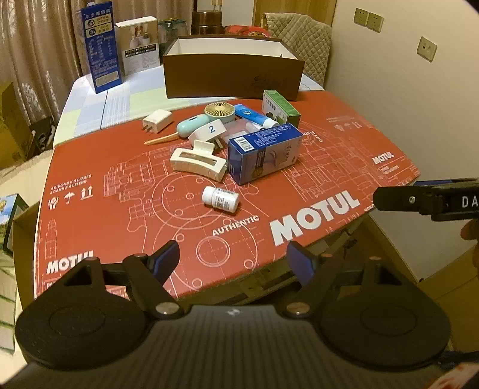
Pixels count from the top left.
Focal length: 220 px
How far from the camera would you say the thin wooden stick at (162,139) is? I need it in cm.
40.0 cm, roughly.

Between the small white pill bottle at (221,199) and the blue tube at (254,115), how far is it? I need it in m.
Estimated: 0.243 m.

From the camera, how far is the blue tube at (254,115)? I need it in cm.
That's 45.7 cm.

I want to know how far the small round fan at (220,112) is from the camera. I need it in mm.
Close to 428 mm.

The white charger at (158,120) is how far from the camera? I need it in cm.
Around 41.5 cm.

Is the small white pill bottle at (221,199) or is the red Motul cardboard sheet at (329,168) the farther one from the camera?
The red Motul cardboard sheet, it's more distant.

